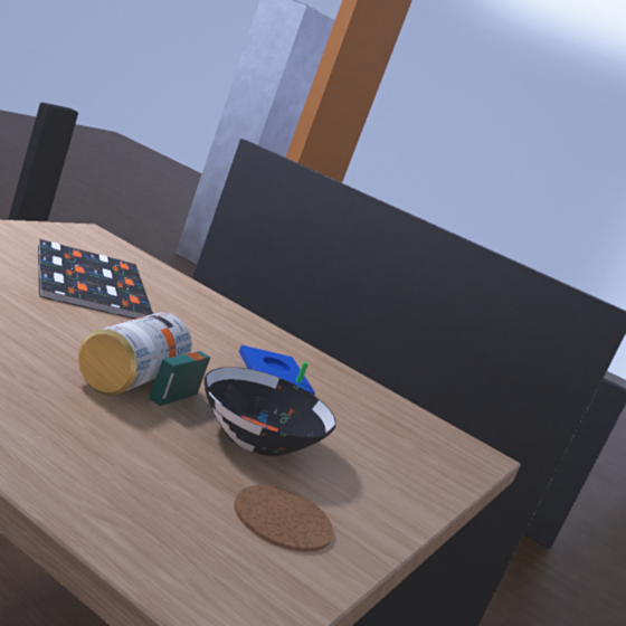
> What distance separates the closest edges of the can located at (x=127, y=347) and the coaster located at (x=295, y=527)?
15.8 centimeters
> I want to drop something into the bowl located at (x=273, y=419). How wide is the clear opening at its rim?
13.9 centimeters
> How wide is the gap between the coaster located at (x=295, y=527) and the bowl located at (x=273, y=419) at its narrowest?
4.4 centimeters
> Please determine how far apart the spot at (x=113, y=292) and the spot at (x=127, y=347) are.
29.8 centimeters
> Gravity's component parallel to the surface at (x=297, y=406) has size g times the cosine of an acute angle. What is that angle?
37 degrees
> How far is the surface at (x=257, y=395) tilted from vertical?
40 degrees
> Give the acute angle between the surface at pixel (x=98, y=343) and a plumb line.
0 degrees
